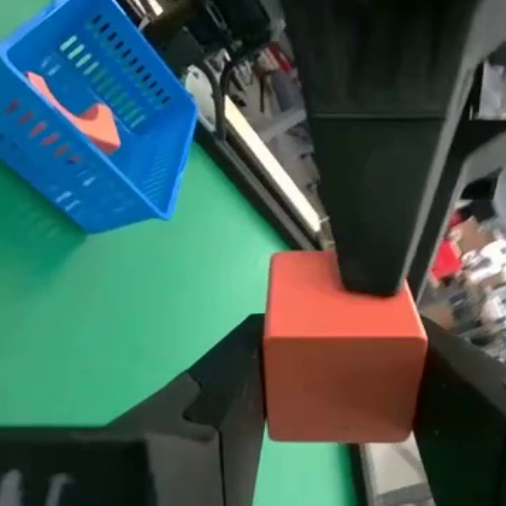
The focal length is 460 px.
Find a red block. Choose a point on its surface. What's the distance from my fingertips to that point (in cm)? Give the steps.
Where the fingertips would meet: pixel (325, 332), depth ≈ 10.9 cm
Red block: pixel (345, 343), depth ≈ 8.4 cm
Forward = object depth - fingertip depth = 8.4 - 10.9 = -2.5 cm
Right of the fingertips ≈ 0.1 cm
Down from the fingertips ≈ -0.2 cm
Straight-line distance = √(forward² + right² + down²) = √((-2.5)² + 0.1² + (-0.2)²) = 2.5 cm
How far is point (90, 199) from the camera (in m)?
0.256
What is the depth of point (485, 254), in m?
3.038
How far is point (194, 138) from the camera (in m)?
0.472
